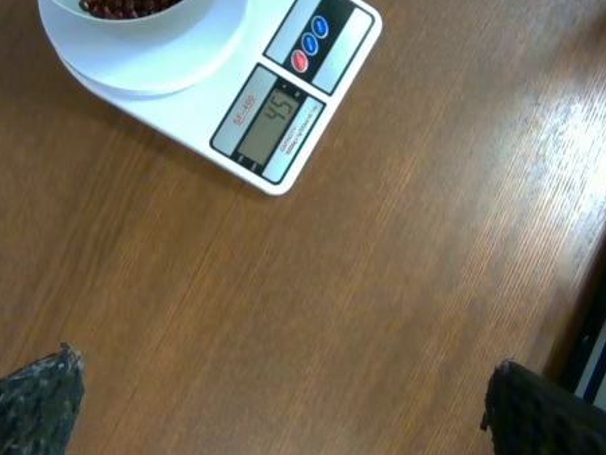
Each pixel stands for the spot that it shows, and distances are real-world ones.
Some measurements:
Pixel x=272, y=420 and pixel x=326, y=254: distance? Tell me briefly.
About 120 mm apart.
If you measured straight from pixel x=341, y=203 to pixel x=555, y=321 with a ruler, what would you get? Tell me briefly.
Around 172 mm, point to point.
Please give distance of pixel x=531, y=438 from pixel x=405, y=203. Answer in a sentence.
I'd say 238 mm.
